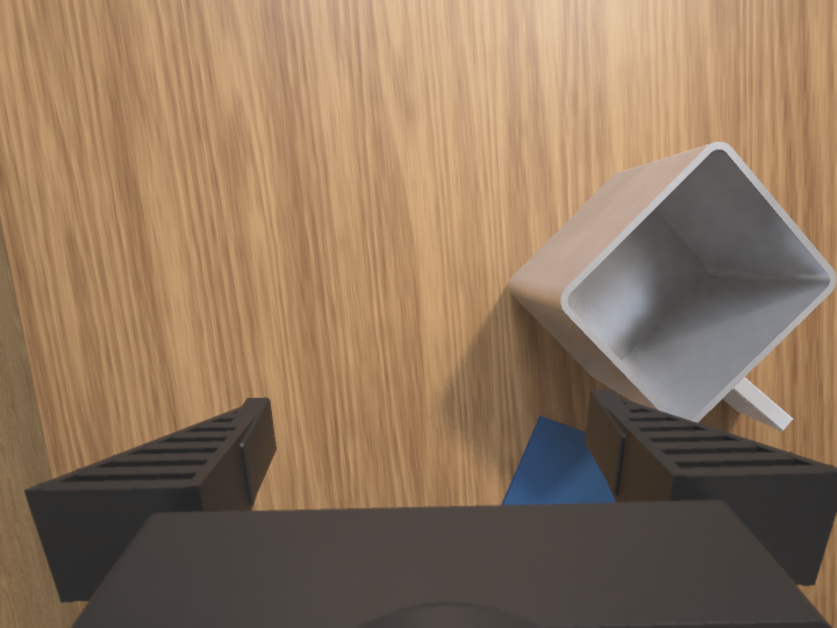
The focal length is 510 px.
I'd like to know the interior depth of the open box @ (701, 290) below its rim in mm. 77 millimeters
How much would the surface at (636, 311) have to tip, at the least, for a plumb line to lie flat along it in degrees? 90 degrees
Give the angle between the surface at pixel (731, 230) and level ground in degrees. 90 degrees
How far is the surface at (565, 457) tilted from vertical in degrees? 90 degrees
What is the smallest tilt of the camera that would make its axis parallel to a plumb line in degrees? 9 degrees
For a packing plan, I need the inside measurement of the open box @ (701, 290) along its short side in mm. 75 millimeters
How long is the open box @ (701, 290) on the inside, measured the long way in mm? 84 millimeters
